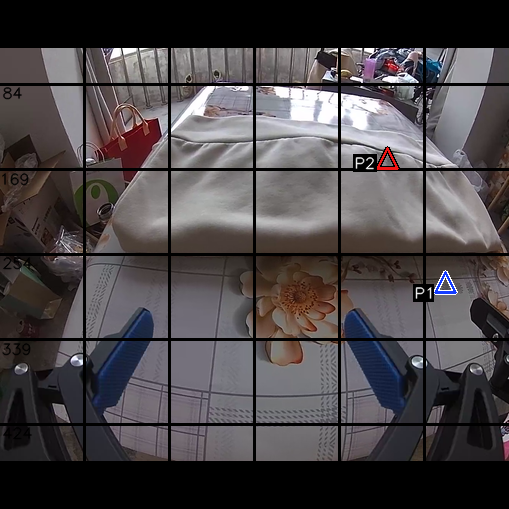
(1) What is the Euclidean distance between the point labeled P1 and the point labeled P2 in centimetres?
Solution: ~17.5 cm
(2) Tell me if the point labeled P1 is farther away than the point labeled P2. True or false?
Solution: False
